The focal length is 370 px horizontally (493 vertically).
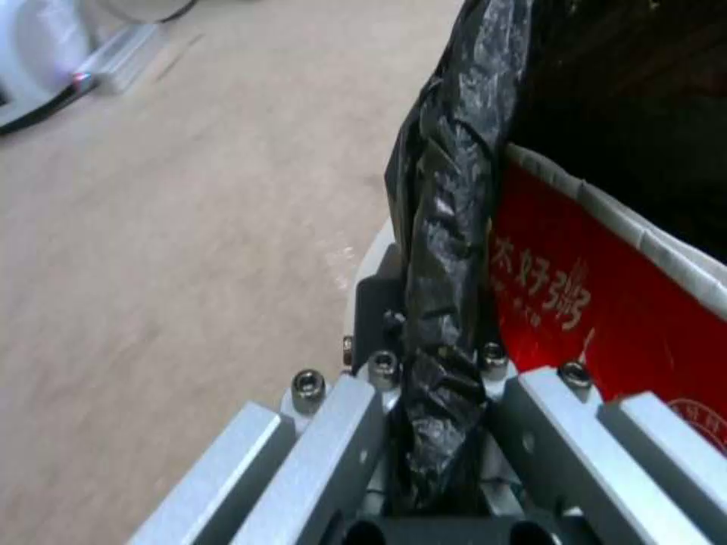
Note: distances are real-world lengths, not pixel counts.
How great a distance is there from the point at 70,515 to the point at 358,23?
107.9 cm

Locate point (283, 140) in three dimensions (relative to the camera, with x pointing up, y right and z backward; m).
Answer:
(0.226, -0.176, -0.821)

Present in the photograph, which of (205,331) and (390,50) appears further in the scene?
(390,50)

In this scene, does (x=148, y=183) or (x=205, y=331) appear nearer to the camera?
(x=205, y=331)

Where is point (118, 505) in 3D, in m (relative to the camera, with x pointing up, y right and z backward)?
(-0.215, -0.304, -0.452)

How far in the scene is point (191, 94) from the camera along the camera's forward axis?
979mm

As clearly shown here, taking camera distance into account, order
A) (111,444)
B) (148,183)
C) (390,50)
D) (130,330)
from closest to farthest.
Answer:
(111,444) < (130,330) < (148,183) < (390,50)

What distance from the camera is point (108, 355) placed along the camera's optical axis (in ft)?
1.876

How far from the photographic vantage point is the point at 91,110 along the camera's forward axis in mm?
1001

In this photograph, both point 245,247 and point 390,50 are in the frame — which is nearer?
point 245,247

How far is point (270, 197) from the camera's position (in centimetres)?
72.2

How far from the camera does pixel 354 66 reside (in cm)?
96.1

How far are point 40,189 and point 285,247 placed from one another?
0.639 meters

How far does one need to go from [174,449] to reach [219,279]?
221mm

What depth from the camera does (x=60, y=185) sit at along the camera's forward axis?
83.0 centimetres

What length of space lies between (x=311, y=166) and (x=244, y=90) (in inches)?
13.74

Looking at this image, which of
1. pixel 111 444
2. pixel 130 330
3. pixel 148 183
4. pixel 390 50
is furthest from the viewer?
pixel 390 50

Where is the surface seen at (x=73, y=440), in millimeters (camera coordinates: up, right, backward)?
(-172, -403, -505)

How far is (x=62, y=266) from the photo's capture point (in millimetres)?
692

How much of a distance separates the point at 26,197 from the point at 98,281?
0.358 metres

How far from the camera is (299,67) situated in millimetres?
989

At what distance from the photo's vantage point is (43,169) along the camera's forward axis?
87.5cm

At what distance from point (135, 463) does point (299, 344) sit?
0.241m
